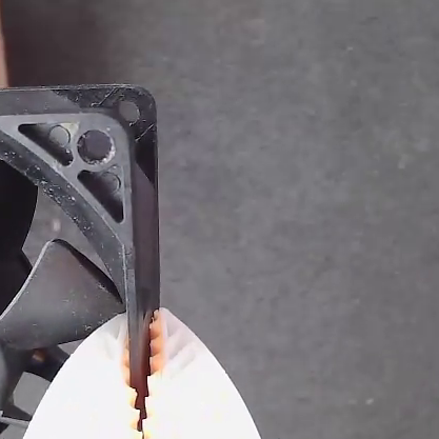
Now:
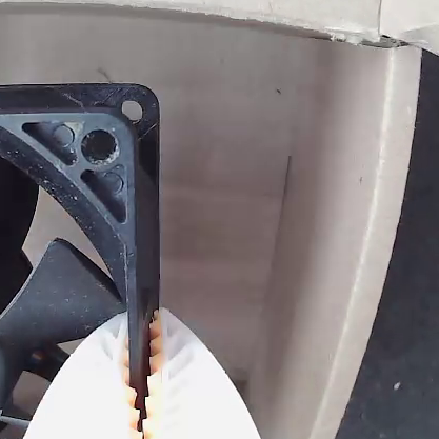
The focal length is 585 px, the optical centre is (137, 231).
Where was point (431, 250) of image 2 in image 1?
[97, 68]
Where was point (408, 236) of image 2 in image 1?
[79, 65]
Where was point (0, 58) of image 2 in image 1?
out of view
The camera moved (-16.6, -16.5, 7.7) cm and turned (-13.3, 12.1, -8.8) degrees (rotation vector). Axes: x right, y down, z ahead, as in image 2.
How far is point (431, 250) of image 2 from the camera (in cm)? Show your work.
Match in image 1: (97, 68)
Lens distortion: too large to triangulate
Estimated depth ≈ 18.2 cm
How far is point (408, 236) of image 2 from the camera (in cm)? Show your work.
Match in image 1: (79, 65)
Lens distortion: too large to triangulate
Estimated depth ≈ 18.2 cm
